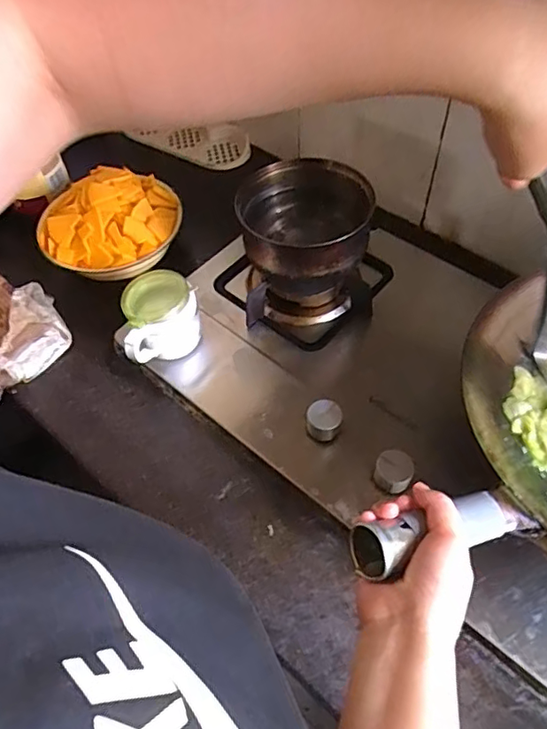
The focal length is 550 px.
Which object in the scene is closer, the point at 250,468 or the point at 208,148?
the point at 250,468

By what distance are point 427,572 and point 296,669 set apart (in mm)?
266

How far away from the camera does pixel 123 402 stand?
69.6 cm

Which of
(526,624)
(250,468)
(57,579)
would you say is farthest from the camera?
(250,468)

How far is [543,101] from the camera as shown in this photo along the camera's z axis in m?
0.241

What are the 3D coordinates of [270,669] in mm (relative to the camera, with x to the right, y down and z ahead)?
(-1, 132, 239)

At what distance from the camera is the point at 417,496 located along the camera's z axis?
367 millimetres

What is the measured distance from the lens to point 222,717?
0.209 m

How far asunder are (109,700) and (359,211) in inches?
24.01

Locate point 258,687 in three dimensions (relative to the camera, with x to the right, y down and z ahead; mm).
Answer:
(-6, 133, 228)

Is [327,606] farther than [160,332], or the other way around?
[160,332]

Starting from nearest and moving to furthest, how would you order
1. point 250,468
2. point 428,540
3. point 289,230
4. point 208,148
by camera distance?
1. point 428,540
2. point 250,468
3. point 289,230
4. point 208,148

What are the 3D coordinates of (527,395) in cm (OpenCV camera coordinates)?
(26.5, 3.2, 57.5)

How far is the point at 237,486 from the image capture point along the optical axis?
624mm

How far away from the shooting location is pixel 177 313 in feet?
2.161

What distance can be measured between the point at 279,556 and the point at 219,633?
36.0cm

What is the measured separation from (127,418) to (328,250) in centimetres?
32.1

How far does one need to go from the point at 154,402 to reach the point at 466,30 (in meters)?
0.558

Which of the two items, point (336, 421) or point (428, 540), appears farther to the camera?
point (336, 421)

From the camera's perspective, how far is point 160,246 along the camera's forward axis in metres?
0.773

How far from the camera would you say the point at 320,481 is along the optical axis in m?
0.618

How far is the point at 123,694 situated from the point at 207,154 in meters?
0.969

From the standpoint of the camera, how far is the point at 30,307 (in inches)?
29.60
